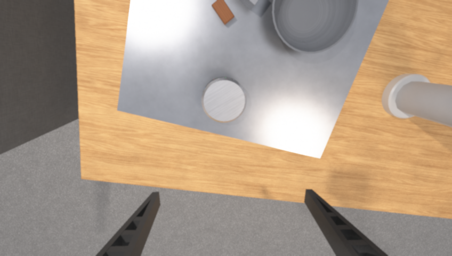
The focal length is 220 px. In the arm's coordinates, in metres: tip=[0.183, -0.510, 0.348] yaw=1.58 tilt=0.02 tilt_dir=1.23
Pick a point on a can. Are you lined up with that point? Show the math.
Can: pixel (224, 99)
Going straight down, the gripper lands at: (220, 109)
Error right in the image ≈ 0.006 m
Error up in the image ≈ 0.018 m
Image right, in the arm's axes = (cos(yaw), sin(yaw)) = (cos(1.58), sin(1.58)) = (-0.009, 1.000)
Image up, in the arm's axes = (-sin(yaw), cos(yaw)) = (-1.000, -0.009)
Move = error right × image right + error up × image up = 0.006 × (-0.009, 1.000) + 0.018 × (-1.000, -0.009) = (-0.018, 0.006) m
Target = tip + move = (0.183, -0.510) + (-0.018, 0.006) = (0.165, -0.504) m
Length of the move = √((-0.018)² + 0.006²) = 0.019 m
Lined up (within 0.02 m)? 0.019 < 0.02, so yes
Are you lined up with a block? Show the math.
Block: pixel (223, 11)
Going straight down, the gripper lands at: (220, 109)
Error right in the image ≈ 0.007 m
Error up in the image ≈ 0.167 m
Image right, in the arm's axes = (cos(yaw), sin(yaw)) = (cos(1.58), sin(1.58)) = (-0.009, 1.000)
Image up, in the arm's axes = (-sin(yaw), cos(yaw)) = (-1.000, -0.009)
Move = error right × image right + error up × image up = 0.007 × (-0.009, 1.000) + 0.167 × (-1.000, -0.009) = (-0.167, 0.005) m
Target = tip + move = (0.183, -0.510) + (-0.167, 0.005) = (0.016, -0.505) m
Length of the move = √((-0.167)² + 0.005²) = 0.167 m
Lined up (within 0.02 m)? 0.167 ≥ 0.02, so no
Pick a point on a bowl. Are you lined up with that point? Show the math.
Bowl: pixel (313, 23)
Going straight down, the gripper lands at: (220, 109)
Error right in the image ≈ 0.172 m
Error up in the image ≈ 0.151 m
Image right, in the arm's axes = (cos(yaw), sin(yaw)) = (cos(1.58), sin(1.58)) = (-0.009, 1.000)
Image up, in the arm's axes = (-sin(yaw), cos(yaw)) = (-1.000, -0.009)
Move = error right × image right + error up × image up = 0.172 × (-0.009, 1.000) + 0.151 × (-1.000, -0.009) = (-0.153, 0.171) m
Target = tip + move = (0.183, -0.510) + (-0.153, 0.171) = (0.030, -0.339) m
Length of the move = √((-0.153)² + 0.171²) = 0.229 m
Lined up (within 0.02 m)? 0.229 ≥ 0.02, so no
